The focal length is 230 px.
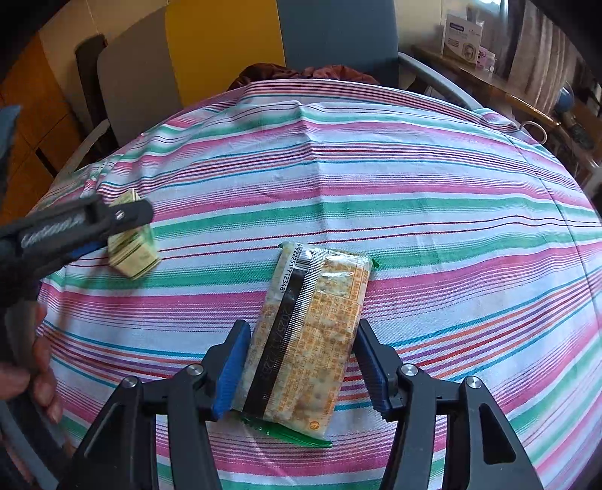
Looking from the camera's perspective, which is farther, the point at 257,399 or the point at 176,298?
the point at 176,298

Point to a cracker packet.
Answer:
[312,320]

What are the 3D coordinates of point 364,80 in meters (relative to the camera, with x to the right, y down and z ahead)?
(0.166, -0.460, 0.433)

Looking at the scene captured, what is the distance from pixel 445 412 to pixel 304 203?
0.501ft

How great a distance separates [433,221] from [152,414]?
0.200m

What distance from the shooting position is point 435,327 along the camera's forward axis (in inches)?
4.52

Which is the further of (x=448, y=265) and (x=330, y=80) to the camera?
(x=330, y=80)

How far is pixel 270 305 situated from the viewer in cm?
11.9

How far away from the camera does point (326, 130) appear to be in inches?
8.08

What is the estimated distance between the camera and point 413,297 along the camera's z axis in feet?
0.412

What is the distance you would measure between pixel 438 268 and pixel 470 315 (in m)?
0.039

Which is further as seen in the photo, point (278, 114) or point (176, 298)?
point (278, 114)

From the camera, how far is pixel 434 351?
108 millimetres

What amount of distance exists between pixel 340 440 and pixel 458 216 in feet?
0.574

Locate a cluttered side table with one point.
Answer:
(489, 80)

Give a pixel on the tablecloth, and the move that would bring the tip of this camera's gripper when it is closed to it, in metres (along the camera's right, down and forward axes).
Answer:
(414, 188), offset (0.092, -0.097, 0.036)

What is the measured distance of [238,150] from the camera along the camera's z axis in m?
0.202

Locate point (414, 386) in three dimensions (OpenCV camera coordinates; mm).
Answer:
(41, 44, 66)

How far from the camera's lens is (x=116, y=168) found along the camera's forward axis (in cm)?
21.0

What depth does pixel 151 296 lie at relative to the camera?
13.9 cm
